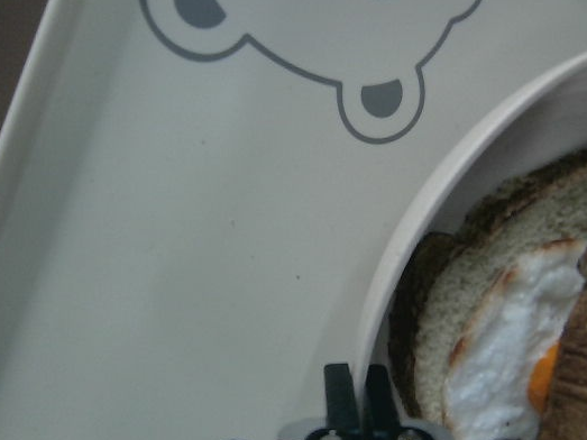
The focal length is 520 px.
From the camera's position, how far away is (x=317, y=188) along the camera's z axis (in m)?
0.17

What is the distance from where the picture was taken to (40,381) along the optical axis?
16.1 cm

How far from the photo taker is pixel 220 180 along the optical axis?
16.4 cm

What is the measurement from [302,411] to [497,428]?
6.9cm

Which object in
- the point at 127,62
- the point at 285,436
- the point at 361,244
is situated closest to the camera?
the point at 285,436

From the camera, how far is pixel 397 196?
0.19 metres

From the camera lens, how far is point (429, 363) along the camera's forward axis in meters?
0.17

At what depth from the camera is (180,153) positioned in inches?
6.21

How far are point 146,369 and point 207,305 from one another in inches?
1.10

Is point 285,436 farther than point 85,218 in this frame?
No

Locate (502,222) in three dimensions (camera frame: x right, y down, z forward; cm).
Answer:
(6.7, 0.1, 16.4)

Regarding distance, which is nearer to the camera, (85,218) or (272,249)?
(85,218)

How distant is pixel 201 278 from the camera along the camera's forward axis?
0.17m

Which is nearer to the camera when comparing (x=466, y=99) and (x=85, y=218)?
(x=85, y=218)

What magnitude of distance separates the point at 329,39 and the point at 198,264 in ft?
0.27

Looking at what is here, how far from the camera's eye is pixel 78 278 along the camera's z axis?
0.16 metres

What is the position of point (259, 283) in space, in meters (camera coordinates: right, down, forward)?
(-0.011, 0.022, 0.177)

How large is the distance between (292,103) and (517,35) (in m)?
0.09

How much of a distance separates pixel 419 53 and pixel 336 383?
0.363 ft

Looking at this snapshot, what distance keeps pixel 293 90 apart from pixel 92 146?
62 millimetres

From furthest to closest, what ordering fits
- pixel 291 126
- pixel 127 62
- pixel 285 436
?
pixel 291 126
pixel 127 62
pixel 285 436

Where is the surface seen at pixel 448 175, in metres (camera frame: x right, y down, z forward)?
(0.043, -0.012, 0.143)

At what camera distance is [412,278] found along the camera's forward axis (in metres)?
0.16
